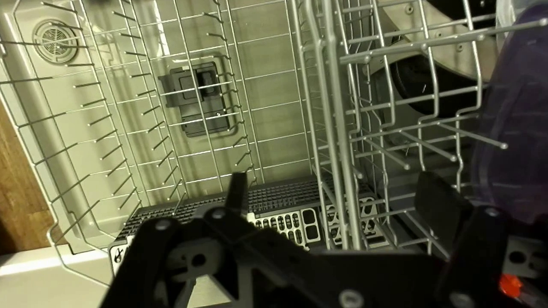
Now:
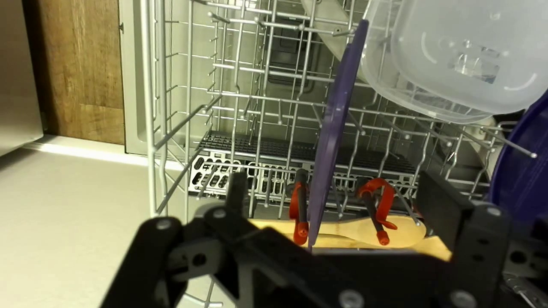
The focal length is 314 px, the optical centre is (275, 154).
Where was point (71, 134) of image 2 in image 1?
[29, 246]
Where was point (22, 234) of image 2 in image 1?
out of view
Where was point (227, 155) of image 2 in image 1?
hidden
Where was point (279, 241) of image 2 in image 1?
on the gripper
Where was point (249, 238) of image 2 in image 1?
on the gripper
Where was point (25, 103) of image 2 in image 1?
out of view
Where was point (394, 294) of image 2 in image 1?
on the gripper
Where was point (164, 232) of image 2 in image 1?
on the gripper
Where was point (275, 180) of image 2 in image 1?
hidden
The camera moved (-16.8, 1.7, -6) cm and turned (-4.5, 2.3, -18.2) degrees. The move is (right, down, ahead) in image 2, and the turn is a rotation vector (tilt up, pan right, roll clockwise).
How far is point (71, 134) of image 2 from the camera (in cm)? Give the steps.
In image 1: (29, 246)
Lens distortion: small
Without the rotation = (29, 246) rotated by (4.5, -2.3, 18.2) degrees = (-2, 138)
Parallax in x = -2 - 71 = -73 px
Pixels from centre = -2 - 275 = -277 px
Depth = (focal length * move right - pixels from centre * move ahead) / parallax = (314 * (-16.8) - (-277) * (-6)) / (-73) = (-5275.2 - 1662) / (-73) = -6937.2 / (-73) = 95.0 cm
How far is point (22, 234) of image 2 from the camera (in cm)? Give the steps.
In image 1: out of view, so can't triangulate
Estimated depth: about 57.4 cm
